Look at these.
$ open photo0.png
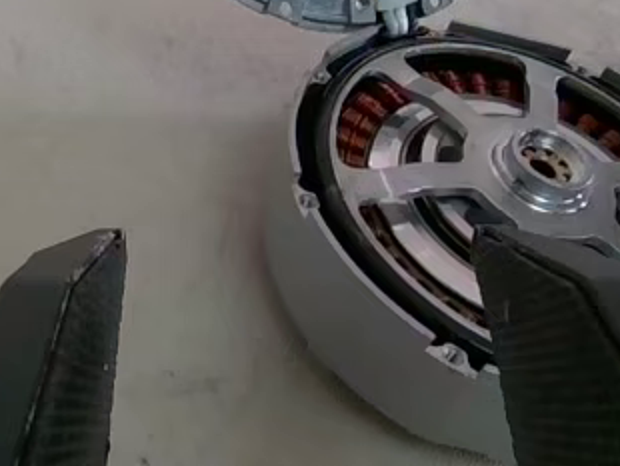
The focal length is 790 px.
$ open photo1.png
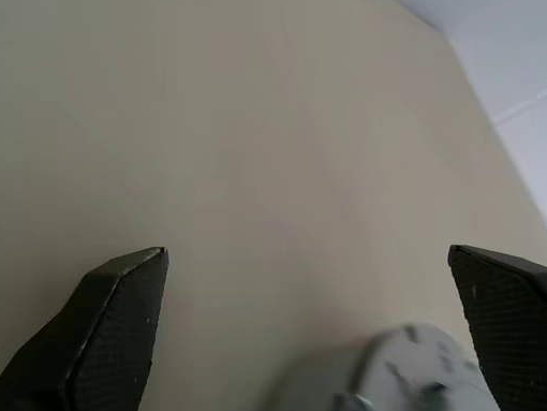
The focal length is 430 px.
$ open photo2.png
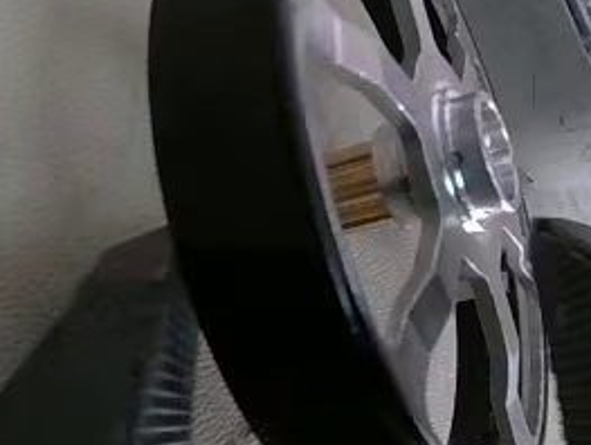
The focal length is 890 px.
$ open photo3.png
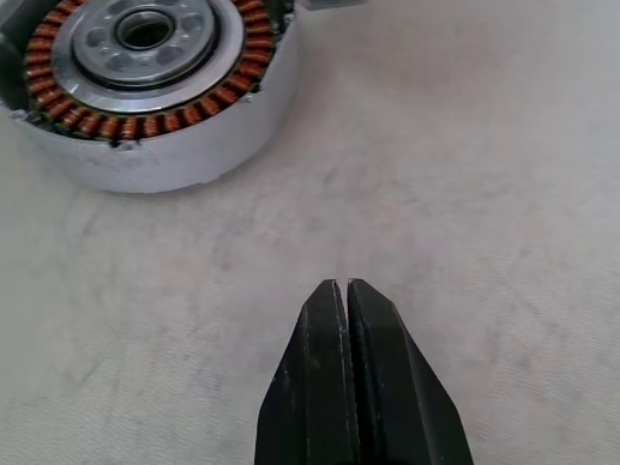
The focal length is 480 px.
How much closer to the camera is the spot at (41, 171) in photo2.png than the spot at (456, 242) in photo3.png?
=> 0.042 m
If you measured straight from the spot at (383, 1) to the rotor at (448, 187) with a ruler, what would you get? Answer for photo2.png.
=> 0.033 m
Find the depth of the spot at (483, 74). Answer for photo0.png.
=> 0.174 m
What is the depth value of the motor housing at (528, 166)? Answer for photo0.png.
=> 0.149 m
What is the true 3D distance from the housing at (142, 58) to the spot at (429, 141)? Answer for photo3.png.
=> 0.093 m
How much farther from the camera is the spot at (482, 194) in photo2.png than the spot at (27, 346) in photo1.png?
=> 0.050 m
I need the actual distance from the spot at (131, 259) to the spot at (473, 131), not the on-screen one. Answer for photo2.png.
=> 0.045 m
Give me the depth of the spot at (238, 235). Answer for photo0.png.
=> 0.165 m
